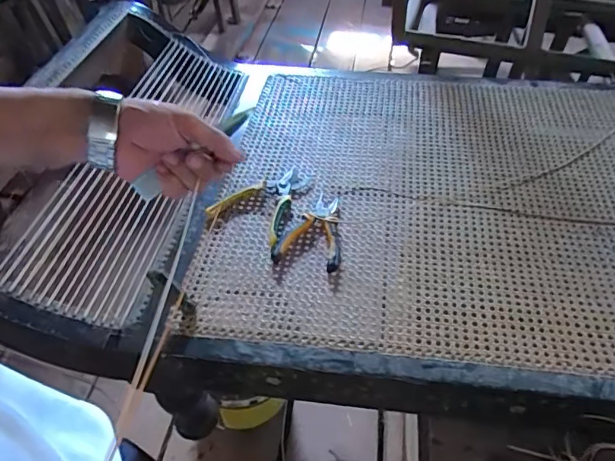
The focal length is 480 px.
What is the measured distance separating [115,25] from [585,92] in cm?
102.7

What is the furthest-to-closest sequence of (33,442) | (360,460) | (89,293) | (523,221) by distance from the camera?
(360,460) → (523,221) → (89,293) → (33,442)

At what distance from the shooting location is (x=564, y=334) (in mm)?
630

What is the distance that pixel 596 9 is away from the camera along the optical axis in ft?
5.010

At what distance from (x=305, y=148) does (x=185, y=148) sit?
490mm

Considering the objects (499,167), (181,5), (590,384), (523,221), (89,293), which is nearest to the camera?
(590,384)

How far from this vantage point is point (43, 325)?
0.640 metres

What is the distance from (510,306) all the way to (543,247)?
0.131 meters

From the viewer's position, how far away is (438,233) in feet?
2.492

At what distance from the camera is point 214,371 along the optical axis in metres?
0.650

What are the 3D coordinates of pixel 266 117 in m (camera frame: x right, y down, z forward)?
(-0.087, -0.242, 1.016)

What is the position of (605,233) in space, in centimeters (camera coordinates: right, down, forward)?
(47.2, 0.5, 74.3)

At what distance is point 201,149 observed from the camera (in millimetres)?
464

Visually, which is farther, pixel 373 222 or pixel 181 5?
pixel 181 5

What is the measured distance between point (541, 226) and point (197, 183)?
0.563m

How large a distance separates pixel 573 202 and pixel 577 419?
35.9cm

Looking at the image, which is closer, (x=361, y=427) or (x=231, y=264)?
(x=231, y=264)

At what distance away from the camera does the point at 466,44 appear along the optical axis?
137.2 cm

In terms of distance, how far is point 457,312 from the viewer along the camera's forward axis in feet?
2.165

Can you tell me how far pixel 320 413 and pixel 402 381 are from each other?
748 mm

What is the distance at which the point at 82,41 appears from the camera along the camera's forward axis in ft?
3.205

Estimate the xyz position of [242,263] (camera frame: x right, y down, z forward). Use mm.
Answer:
(-99, 50, 734)

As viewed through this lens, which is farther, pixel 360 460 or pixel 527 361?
pixel 360 460
